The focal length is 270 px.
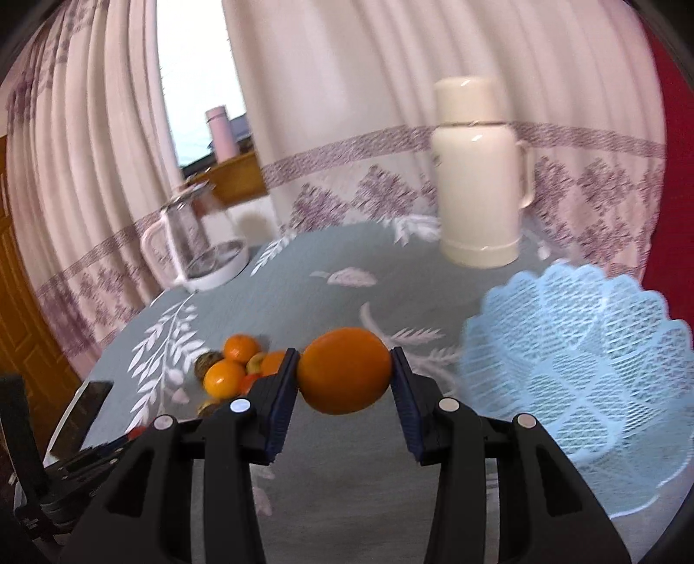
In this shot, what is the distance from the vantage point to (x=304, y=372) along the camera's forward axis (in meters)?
0.105

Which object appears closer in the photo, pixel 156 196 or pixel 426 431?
pixel 426 431

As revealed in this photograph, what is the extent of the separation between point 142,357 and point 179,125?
0.660 m

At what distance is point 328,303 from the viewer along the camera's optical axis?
0.329m

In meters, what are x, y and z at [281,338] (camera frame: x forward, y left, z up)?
(0.294, 0.072, -0.059)

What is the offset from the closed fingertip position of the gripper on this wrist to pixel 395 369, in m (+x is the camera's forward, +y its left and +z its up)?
(-0.025, -0.020, 0.003)

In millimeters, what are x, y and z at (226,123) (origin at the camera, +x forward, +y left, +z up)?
(549, 308, 424)

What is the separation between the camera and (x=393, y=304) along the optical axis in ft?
0.977

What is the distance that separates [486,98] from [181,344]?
0.519m

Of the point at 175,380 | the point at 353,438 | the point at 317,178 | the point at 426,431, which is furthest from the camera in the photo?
the point at 317,178

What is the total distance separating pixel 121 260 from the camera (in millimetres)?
672

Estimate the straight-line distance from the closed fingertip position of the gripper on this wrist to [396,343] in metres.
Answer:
0.128

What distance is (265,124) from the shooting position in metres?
0.464

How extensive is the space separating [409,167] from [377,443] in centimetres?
49.5

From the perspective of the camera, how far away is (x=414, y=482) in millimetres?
134

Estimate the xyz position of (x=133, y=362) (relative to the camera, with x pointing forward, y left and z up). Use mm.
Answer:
(306, 329, -117)

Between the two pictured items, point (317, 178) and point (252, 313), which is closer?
point (252, 313)

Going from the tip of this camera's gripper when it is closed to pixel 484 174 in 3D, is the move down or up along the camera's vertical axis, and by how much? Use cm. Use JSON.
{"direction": "up", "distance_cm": 17.0}

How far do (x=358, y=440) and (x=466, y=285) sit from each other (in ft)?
0.711

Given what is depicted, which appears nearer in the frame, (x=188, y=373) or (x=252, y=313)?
(x=188, y=373)

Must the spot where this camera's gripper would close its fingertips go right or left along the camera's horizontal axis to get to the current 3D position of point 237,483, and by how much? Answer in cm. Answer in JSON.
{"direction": "left", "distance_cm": 2.5}

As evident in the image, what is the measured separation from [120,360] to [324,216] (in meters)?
0.520

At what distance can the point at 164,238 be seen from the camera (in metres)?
0.625

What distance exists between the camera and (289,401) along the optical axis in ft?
0.292

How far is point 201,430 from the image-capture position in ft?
0.211

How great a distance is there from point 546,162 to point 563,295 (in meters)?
0.390

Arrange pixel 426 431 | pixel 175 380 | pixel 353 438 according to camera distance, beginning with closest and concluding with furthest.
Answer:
pixel 426 431, pixel 353 438, pixel 175 380
